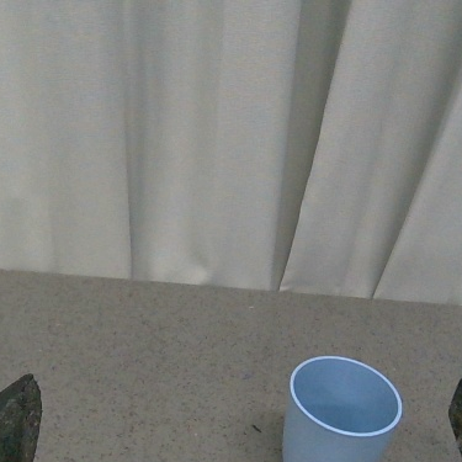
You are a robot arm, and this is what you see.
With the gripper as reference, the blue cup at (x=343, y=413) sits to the right.
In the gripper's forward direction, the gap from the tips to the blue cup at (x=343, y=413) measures 22 centimeters.
